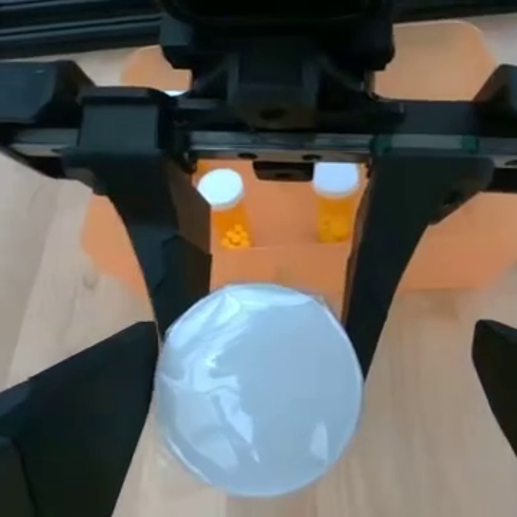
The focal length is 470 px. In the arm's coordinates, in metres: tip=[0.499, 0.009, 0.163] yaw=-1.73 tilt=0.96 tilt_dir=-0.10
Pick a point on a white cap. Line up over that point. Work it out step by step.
White cap: at (260, 365)
Where the gripper would land: (320, 344)
Gap right in the image ≈ -0.013 m
Gap up in the image ≈ -0.008 m
Image right, in the arm's axes = (cos(yaw), sin(yaw)) = (cos(-1.73), sin(-1.73)) = (-0.159, -0.987)
Image up, in the arm's axes = (-sin(yaw), cos(yaw)) = (0.987, -0.159)
Move = gap right * image right + gap up * image up = -0.013 * (-0.159, -0.987) + (-0.008) * (0.987, -0.159) = (-0.006, 0.014) m
New position = tip + move = (0.499, 0.009) + (-0.006, 0.014) = (0.493, 0.023) m
Distance to move = sqrt((-0.006)^2 + 0.014^2) = 0.015 m
Lined up before moving (within 0.02 m)? 0.015 < 0.02, so yes
